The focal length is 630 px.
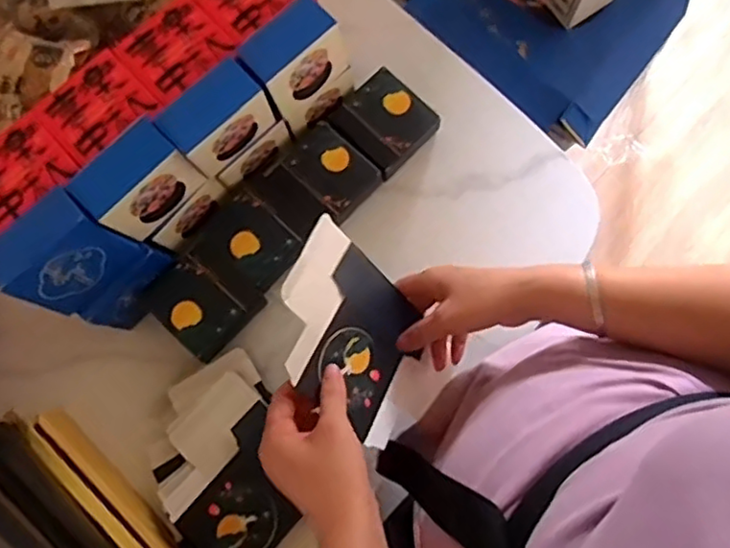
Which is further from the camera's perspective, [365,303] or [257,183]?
[257,183]

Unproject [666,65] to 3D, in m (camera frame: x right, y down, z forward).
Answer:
(0.700, -0.484, 1.382)

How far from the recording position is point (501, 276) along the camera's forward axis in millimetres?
508

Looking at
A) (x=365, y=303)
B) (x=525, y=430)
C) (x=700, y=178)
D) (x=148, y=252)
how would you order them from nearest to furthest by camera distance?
(x=525, y=430) → (x=365, y=303) → (x=148, y=252) → (x=700, y=178)

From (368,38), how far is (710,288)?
18.07 inches

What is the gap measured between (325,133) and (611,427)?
0.398 meters

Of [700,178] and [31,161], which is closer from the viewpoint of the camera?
[31,161]

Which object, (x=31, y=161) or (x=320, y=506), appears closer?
(x=320, y=506)

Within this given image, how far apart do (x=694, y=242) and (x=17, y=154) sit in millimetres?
1313

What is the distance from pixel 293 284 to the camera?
0.497m

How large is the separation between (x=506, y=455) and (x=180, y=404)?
1.133ft

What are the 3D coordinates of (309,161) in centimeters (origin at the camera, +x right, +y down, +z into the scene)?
(-5.6, -11.9, 65.1)

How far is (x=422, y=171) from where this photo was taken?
0.688 m

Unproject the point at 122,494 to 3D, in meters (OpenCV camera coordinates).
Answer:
(-0.223, 0.199, 0.633)

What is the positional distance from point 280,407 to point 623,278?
0.899ft

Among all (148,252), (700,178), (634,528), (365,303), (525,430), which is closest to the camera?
(634,528)

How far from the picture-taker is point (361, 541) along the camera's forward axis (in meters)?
0.452

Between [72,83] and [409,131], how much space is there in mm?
320

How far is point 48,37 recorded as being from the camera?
0.670m

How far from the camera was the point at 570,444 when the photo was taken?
0.418m

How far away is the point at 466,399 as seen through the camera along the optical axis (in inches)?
21.80

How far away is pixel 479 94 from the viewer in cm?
69.7

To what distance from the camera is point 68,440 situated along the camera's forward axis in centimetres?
63.3
